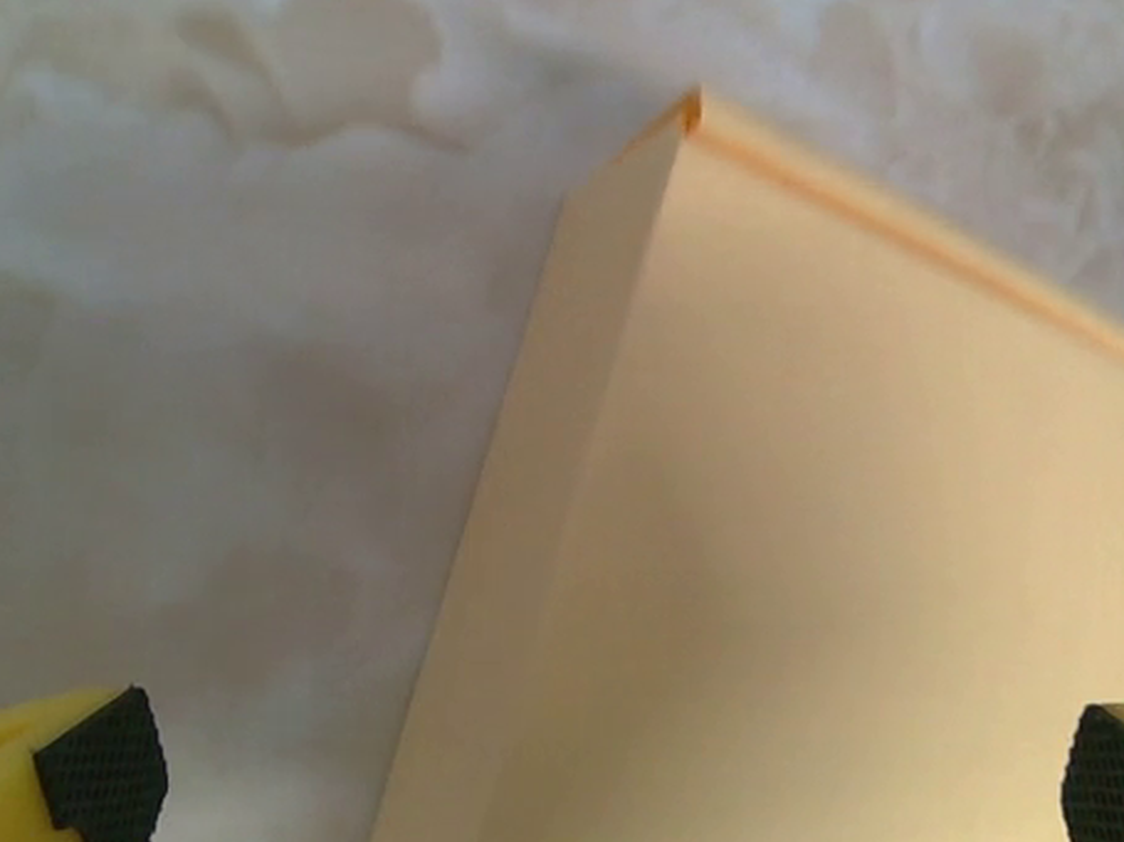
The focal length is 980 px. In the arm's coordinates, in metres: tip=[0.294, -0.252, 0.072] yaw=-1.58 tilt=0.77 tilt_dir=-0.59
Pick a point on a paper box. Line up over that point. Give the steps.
Paper box: at (816, 537)
Where the gripper would land: (533, 715)
Gap right in the picture ≈ 0.039 m
Gap up in the picture ≈ 0.020 m
Picture right, in the arm's axes = (cos(yaw), sin(yaw)) = (cos(-1.58), sin(-1.58)) = (-0.009, -1.000)
Picture up, in the arm's axes = (-sin(yaw), cos(yaw)) = (1.000, -0.009)
Move = gap right * picture right + gap up * picture up = 0.039 * (-0.009, -1.000) + 0.020 * (1.000, -0.009) = (0.020, -0.039) m
Target = tip + move = (0.294, -0.252) + (0.020, -0.039) = (0.314, -0.291) m
Distance to move = sqrt(0.020^2 + (-0.039)^2) = 0.044 m
Lined up to begin with (within 0.02 m)? 0.044 >= 0.02, so no
